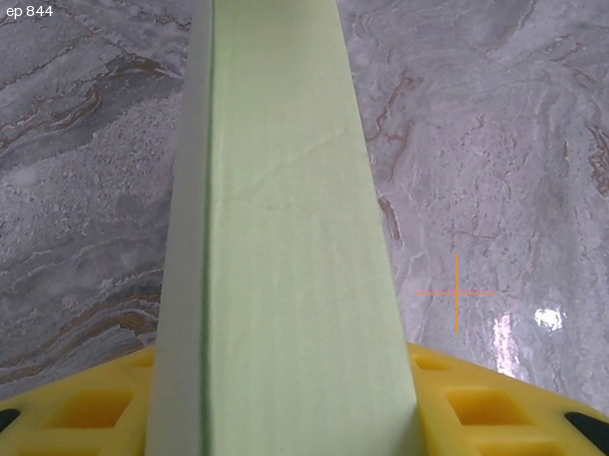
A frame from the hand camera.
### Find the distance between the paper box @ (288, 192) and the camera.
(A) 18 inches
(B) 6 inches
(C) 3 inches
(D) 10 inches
(C) 3 inches

